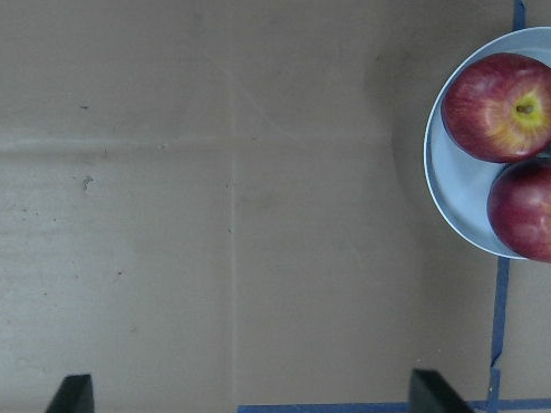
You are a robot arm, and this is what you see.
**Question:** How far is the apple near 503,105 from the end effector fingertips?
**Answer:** ~29.6 cm

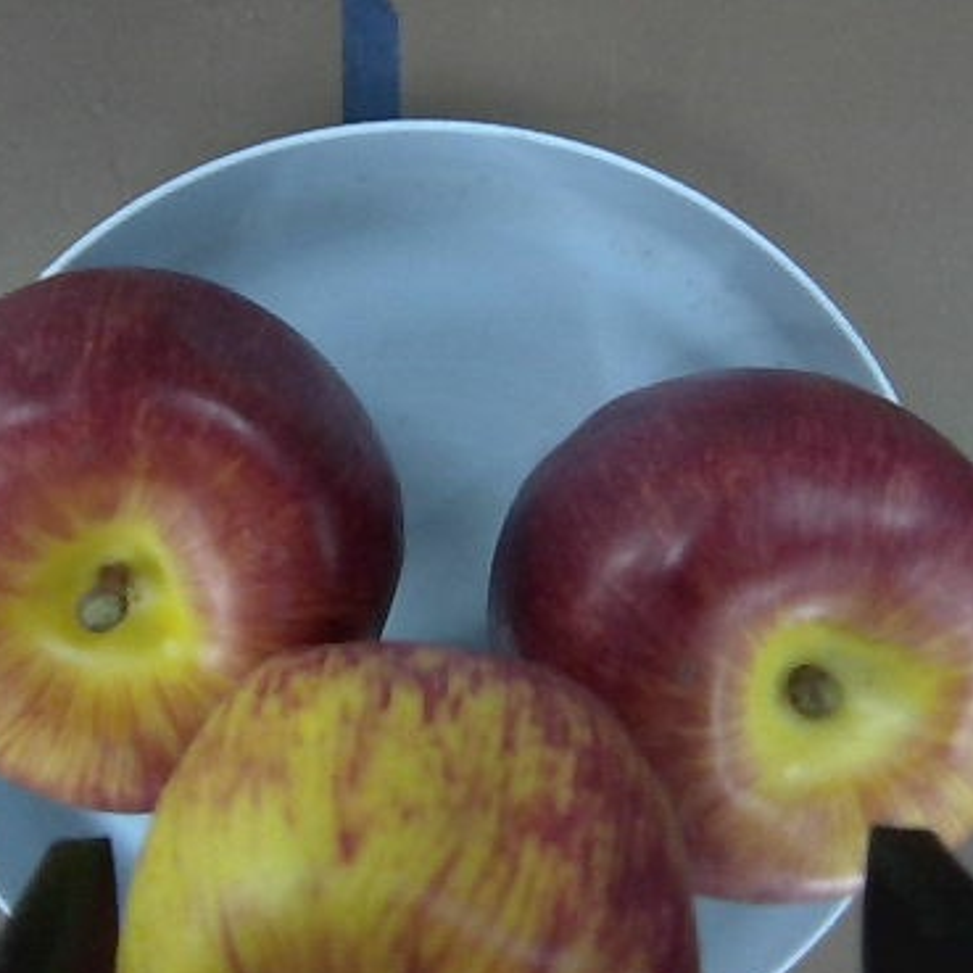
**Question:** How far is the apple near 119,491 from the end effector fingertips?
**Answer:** ~6.8 cm

